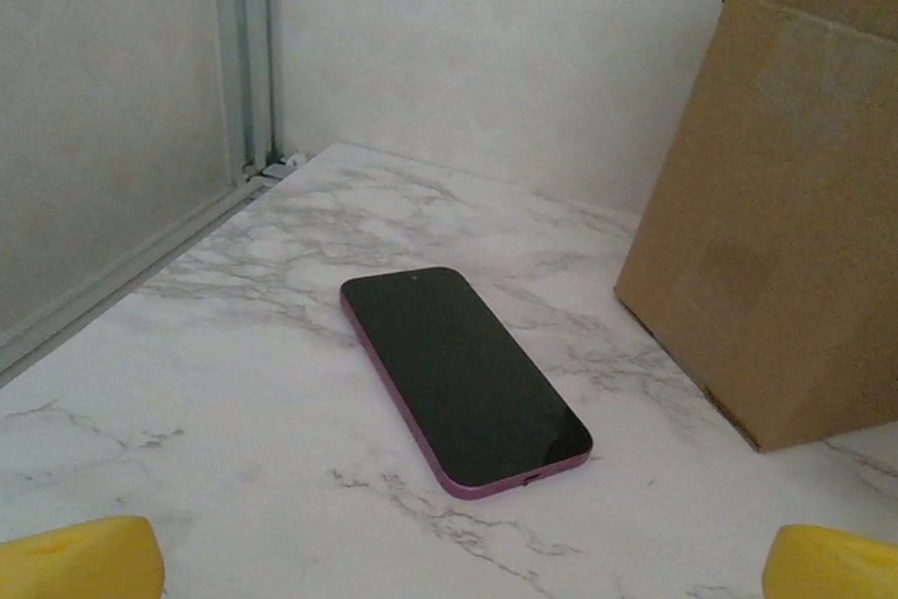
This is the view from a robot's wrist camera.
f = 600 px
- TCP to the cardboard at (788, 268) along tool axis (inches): 7
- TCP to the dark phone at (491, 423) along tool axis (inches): 6
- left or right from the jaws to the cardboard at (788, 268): right
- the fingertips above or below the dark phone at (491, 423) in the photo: below
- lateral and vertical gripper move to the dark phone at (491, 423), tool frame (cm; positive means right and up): 1, -8
